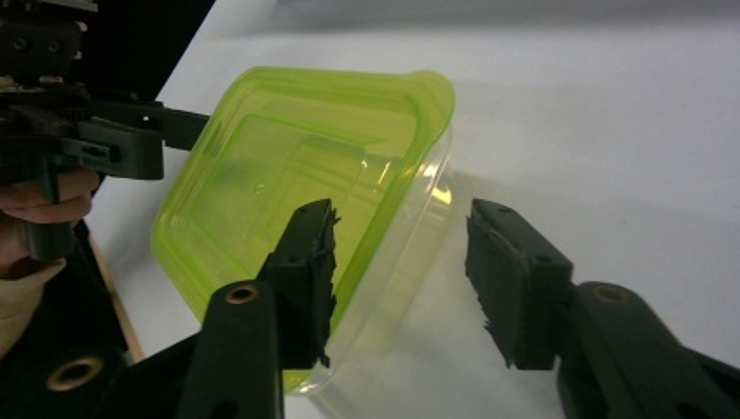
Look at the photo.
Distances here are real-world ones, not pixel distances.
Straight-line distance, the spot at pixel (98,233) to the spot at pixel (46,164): 258 mm.
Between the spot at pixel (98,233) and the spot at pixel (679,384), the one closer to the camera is the spot at pixel (679,384).
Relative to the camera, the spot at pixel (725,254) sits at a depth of 102 mm.
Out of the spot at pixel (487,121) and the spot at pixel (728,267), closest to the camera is the spot at pixel (728,267).
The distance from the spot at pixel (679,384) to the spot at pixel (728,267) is 76 mm.
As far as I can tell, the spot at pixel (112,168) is 184 mm from the camera.
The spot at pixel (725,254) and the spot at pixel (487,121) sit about 92 mm from each other.
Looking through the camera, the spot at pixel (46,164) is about 190 mm away.
